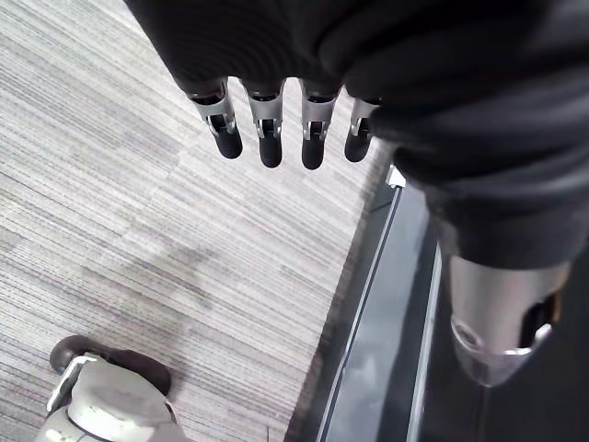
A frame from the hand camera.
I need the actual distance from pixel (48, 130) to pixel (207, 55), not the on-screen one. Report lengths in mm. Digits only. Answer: 643
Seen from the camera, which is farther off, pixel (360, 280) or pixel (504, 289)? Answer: pixel (360, 280)
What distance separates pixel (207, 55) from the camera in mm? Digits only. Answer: 79
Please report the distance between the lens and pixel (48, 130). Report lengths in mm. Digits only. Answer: 518
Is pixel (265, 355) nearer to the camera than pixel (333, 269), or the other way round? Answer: pixel (265, 355)
